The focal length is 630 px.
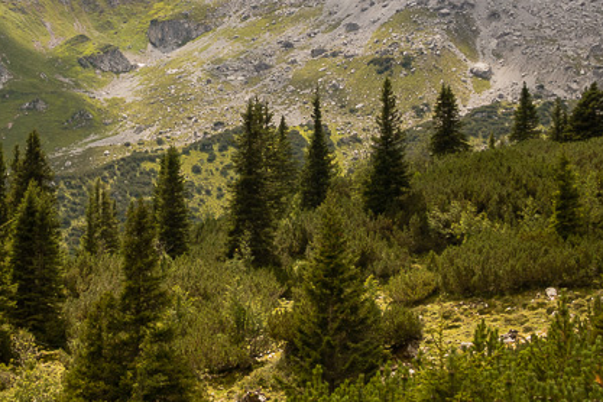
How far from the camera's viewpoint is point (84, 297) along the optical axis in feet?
91.1

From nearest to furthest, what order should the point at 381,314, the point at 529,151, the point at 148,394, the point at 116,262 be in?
1. the point at 148,394
2. the point at 381,314
3. the point at 116,262
4. the point at 529,151

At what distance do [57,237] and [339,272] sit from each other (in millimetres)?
15660

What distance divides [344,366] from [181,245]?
28.3 metres

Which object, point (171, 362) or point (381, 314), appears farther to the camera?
point (381, 314)

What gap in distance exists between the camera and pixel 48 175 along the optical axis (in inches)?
1787

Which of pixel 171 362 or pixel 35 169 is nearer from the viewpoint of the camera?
pixel 171 362

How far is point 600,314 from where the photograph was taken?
14.9 m

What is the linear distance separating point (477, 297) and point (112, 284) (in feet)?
47.3

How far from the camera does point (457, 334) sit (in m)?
18.3

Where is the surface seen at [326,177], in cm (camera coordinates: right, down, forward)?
(133, -182, 4786)

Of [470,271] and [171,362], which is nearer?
[171,362]

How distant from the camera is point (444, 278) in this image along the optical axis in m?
22.0

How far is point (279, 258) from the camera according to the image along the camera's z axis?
3460 cm

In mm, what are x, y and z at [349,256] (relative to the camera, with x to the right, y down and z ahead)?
(1001, 1368, 17084)

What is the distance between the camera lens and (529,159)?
35273 mm

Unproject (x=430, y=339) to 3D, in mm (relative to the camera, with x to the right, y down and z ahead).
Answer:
(2927, 3383, 17694)

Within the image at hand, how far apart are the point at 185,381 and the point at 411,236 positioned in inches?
705

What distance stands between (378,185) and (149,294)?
22.7 m

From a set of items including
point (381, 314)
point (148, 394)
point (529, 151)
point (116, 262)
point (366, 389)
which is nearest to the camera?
point (366, 389)

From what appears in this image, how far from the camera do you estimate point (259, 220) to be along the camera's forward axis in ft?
127

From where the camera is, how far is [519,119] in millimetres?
65954

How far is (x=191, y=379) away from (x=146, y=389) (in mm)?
981
